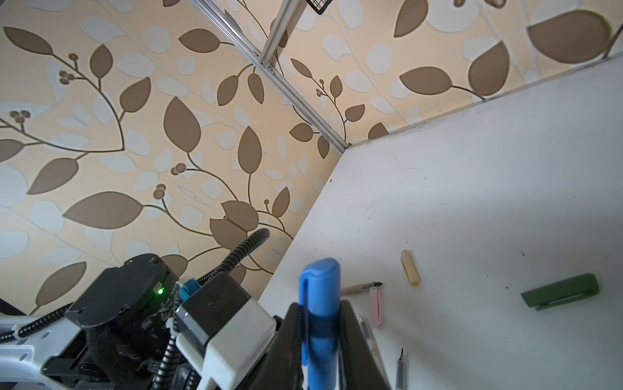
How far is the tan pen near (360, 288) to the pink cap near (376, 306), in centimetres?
4.7 centimetres
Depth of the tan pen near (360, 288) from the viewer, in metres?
0.396 metres
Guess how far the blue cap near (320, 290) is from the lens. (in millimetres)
81 millimetres
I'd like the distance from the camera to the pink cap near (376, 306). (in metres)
0.353 metres
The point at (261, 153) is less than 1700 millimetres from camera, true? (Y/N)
Y
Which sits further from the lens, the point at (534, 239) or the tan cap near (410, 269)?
the tan cap near (410, 269)
